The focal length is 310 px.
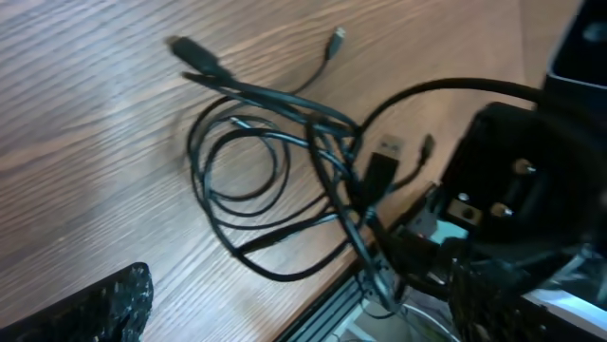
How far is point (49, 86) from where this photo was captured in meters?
0.260

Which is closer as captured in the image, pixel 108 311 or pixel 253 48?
pixel 108 311

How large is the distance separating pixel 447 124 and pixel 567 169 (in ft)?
1.670

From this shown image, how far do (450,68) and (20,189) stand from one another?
0.637 metres

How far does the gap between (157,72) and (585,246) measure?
0.338 meters

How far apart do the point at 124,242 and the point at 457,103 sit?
23.56 inches

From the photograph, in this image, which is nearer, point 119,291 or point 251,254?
point 119,291

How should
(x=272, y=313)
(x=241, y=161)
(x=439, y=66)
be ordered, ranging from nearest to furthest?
(x=241, y=161) → (x=272, y=313) → (x=439, y=66)

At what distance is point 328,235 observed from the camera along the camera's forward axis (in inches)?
18.45

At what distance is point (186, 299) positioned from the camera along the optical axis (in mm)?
360

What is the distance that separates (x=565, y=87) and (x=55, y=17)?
36.2cm

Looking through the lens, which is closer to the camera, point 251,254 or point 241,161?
point 241,161

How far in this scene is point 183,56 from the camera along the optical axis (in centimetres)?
31.4

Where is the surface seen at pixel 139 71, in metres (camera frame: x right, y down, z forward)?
(-0.159, -0.096, 0.295)

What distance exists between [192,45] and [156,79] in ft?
0.170

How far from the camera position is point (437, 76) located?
553mm

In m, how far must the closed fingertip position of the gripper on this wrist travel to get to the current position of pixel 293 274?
0.366

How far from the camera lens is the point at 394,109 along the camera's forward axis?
1.647 feet

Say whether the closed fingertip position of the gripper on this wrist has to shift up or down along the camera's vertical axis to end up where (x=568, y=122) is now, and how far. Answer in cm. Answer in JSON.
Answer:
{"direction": "up", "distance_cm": 5.5}

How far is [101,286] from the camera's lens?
2.90 inches

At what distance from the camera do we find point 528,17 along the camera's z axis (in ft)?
2.196

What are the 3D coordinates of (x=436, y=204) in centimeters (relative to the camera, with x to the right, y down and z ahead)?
(7.6, 1.9, 17.7)

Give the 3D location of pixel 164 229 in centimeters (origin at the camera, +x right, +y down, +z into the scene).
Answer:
(-15.2, 6.3, 33.3)

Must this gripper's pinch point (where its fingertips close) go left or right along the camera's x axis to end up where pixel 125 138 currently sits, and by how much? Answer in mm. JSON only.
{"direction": "left", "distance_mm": 173}

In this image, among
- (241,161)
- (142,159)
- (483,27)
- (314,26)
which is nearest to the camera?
(142,159)

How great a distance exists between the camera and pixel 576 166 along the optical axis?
11.9 centimetres

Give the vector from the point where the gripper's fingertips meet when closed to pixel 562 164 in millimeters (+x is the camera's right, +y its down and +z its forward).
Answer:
(106, -36, 29)
